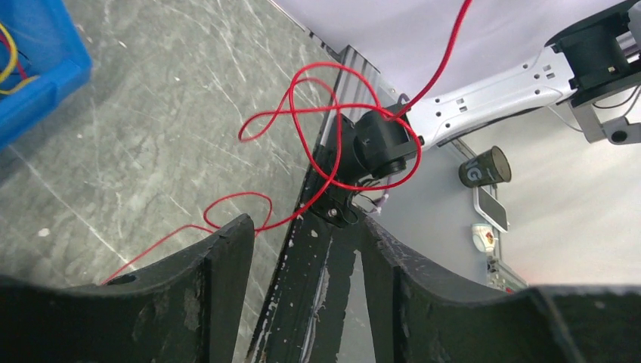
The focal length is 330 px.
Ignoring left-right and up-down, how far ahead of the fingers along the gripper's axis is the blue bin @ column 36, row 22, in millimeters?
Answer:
188 mm.
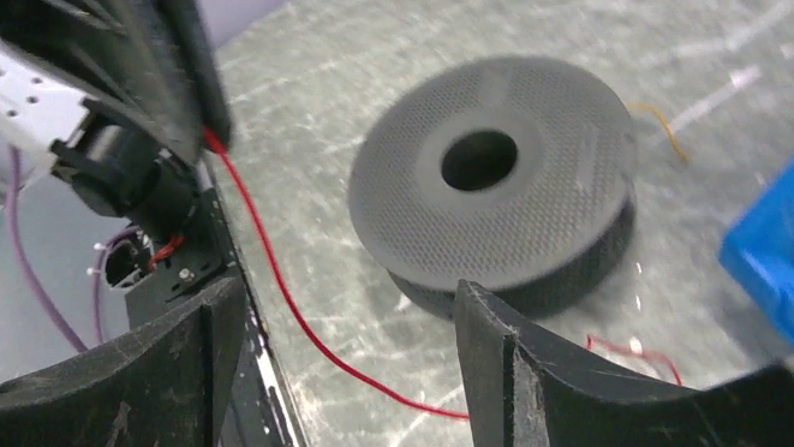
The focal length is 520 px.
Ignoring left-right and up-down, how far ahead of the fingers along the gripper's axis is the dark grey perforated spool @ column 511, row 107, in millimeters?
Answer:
226 mm.
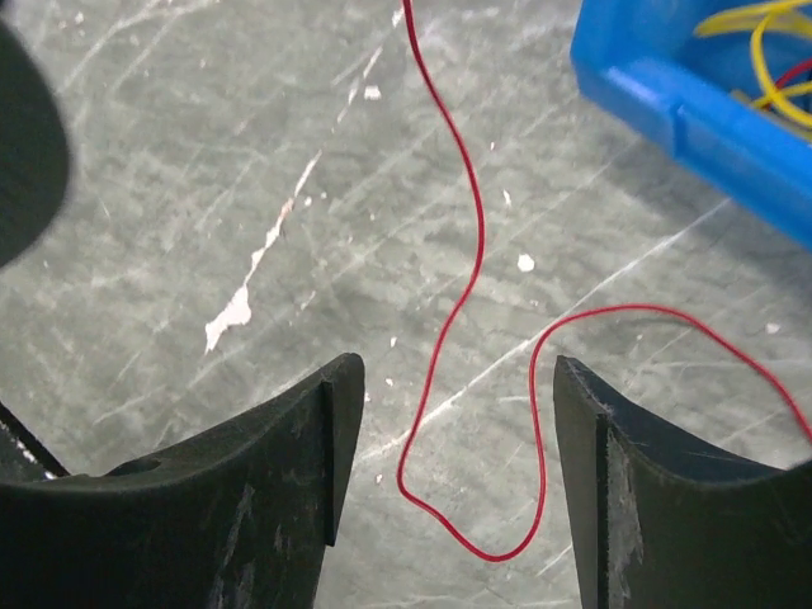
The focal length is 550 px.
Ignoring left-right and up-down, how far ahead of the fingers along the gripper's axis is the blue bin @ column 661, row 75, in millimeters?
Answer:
81 mm.
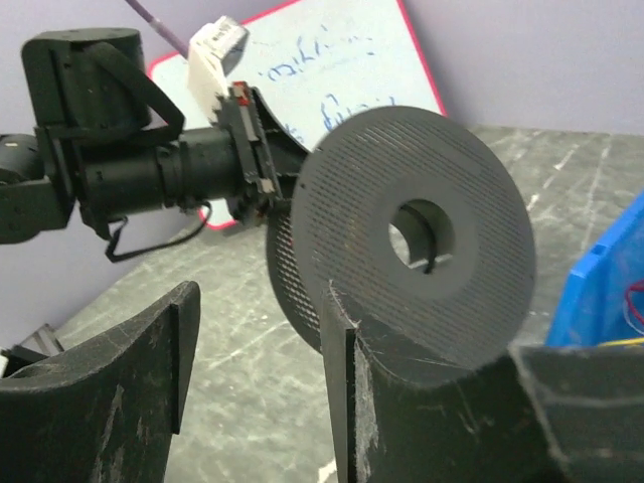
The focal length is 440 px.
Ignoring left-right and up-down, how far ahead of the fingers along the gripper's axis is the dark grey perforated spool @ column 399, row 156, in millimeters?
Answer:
167 mm.
